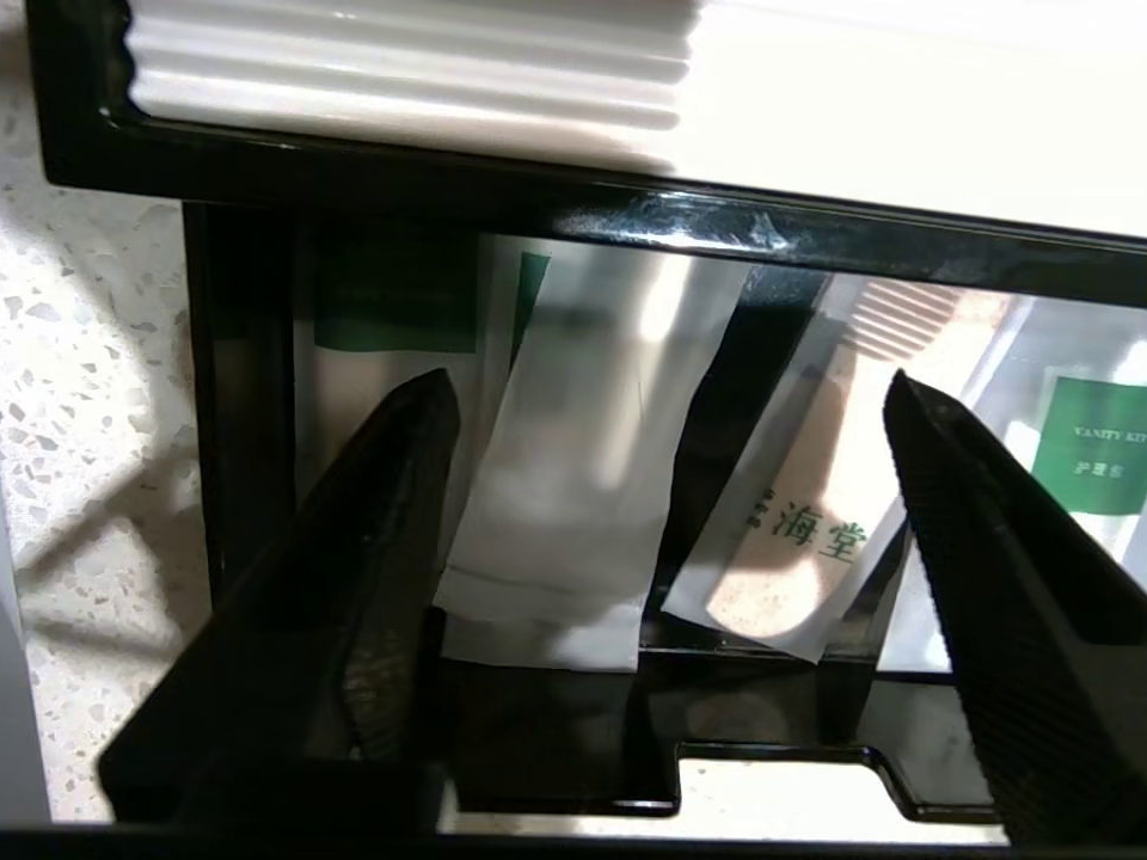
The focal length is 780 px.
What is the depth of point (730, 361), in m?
0.148
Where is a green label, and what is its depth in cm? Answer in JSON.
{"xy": [1110, 447], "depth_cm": 15.6}
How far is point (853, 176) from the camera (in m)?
0.095
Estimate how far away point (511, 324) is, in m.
0.139
